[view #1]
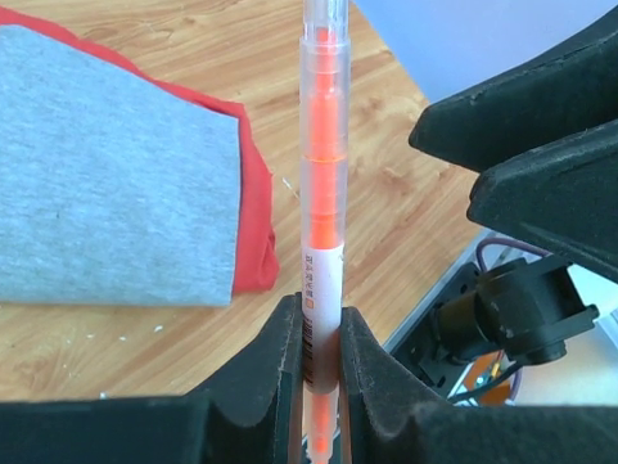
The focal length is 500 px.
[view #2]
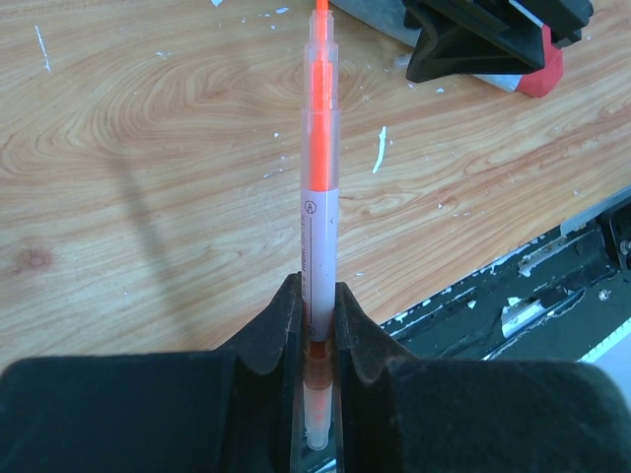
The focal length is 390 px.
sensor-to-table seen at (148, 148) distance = 21 centimeters
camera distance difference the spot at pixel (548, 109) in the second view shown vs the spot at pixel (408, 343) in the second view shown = 6 centimeters
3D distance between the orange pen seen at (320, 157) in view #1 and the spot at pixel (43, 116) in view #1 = 32 centimeters
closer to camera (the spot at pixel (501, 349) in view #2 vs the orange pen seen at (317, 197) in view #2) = the orange pen seen at (317, 197) in view #2
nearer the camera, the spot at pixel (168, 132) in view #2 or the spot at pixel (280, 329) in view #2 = the spot at pixel (280, 329) in view #2
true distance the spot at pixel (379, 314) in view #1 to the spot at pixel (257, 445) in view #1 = 43 centimeters
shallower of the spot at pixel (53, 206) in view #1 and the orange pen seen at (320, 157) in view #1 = the orange pen seen at (320, 157) in view #1
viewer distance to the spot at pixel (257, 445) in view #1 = 6 centimeters
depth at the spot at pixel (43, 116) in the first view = 35 centimeters
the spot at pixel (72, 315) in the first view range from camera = 34 centimeters
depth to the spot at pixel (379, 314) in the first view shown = 48 centimeters
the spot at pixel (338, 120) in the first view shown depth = 10 centimeters
